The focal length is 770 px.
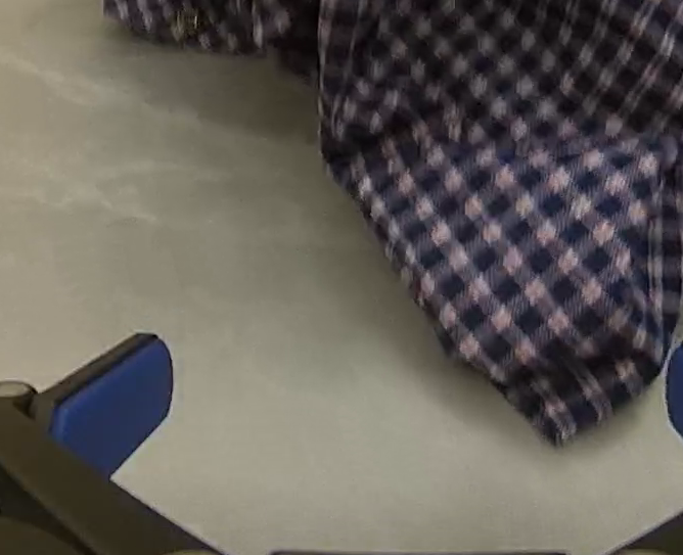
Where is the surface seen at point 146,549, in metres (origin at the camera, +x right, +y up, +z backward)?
(-0.019, -0.027, -0.071)

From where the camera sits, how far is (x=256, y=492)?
0.23 metres

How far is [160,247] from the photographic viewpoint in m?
0.34

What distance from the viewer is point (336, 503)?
0.23m

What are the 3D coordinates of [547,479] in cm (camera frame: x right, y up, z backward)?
(6.1, -6.3, -22.4)

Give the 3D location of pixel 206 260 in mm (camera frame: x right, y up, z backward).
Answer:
(-58, 7, -330)

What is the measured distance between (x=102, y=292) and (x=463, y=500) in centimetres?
17.6

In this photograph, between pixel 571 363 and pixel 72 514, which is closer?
pixel 72 514

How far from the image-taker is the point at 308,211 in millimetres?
357

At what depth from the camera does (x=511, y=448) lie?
236 millimetres

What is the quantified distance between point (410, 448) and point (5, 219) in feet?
0.81

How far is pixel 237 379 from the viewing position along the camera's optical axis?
271 millimetres

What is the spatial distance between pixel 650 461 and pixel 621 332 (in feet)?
0.15

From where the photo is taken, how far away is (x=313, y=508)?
22.4cm

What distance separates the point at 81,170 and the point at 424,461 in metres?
0.26

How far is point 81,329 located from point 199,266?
0.06m

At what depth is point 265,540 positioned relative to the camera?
0.22 metres

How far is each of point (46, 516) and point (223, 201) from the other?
0.30 meters

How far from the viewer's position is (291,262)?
32.5 cm
